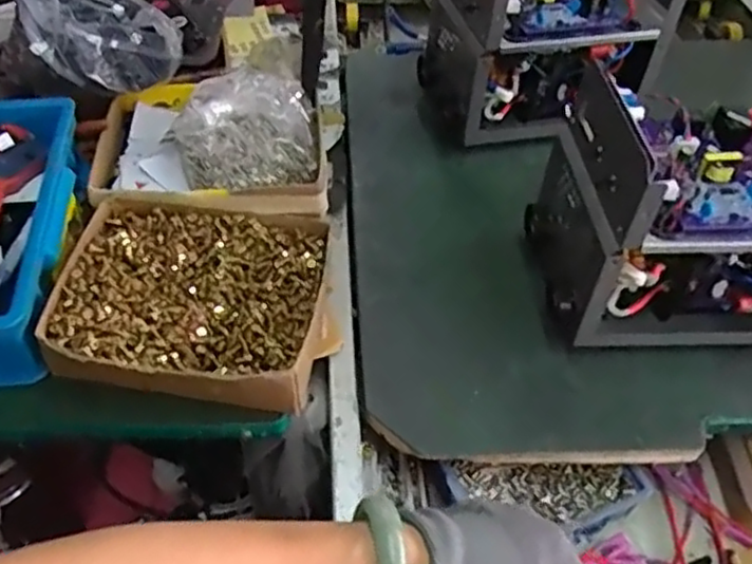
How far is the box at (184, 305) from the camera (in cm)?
59.8
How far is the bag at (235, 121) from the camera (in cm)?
69.5
